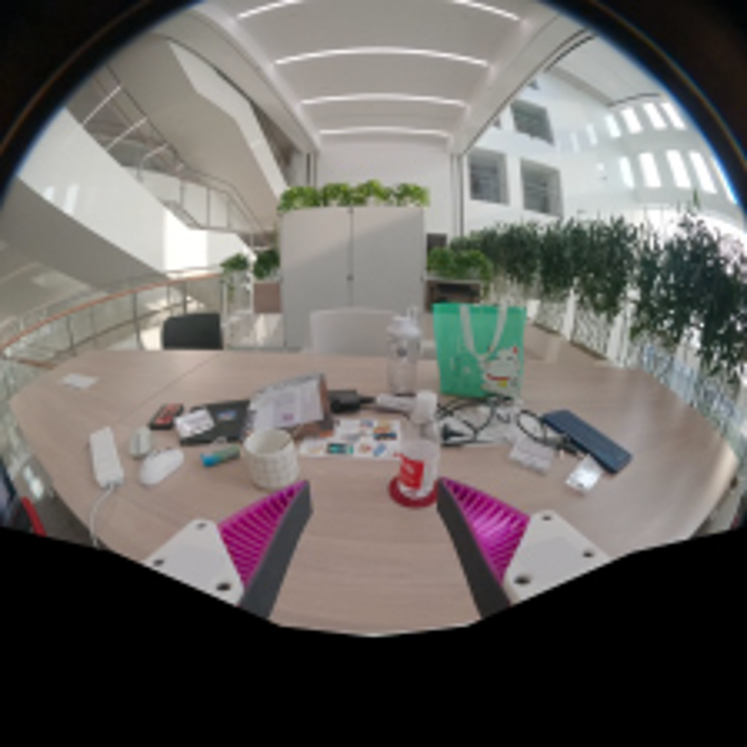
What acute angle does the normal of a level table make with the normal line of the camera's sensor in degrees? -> 68
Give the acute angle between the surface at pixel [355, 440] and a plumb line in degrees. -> 86
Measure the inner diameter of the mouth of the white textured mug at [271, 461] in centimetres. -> 7.4
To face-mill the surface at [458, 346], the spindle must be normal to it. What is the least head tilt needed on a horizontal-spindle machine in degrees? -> 2
